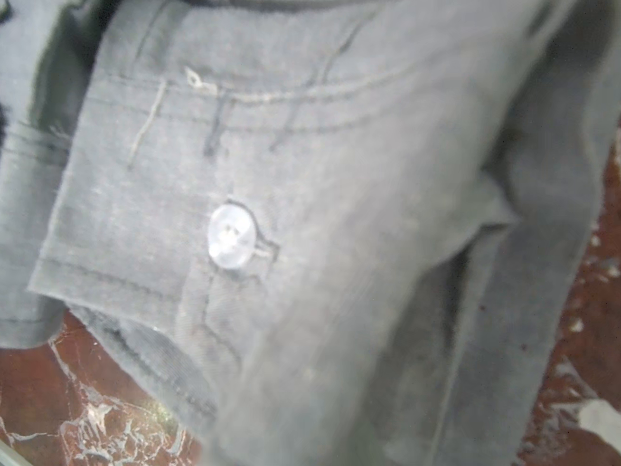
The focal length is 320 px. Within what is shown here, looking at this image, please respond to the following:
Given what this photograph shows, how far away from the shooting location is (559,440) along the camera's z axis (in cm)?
9.4

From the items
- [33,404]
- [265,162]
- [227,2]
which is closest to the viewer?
[265,162]

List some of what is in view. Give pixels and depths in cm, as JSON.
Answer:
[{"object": "buttoned cuff", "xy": [234, 188], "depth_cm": 7.1}]

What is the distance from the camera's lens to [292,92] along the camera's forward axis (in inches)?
2.72

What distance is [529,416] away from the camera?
96mm

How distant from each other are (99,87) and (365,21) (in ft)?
0.213

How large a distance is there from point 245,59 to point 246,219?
34 mm

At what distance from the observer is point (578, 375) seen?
0.092 metres

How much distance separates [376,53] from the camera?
65 millimetres

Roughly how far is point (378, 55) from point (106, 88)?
6.5 centimetres

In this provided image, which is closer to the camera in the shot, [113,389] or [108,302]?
[108,302]

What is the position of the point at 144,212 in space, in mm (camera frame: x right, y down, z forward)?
(-42, -5, 77)

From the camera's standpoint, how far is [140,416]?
152 millimetres

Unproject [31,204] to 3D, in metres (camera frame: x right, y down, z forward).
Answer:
(-0.077, -0.007, 0.082)

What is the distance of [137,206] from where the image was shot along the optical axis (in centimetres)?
7.8

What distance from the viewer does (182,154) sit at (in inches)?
2.98

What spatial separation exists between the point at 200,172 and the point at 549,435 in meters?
0.118

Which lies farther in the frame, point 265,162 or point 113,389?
point 113,389
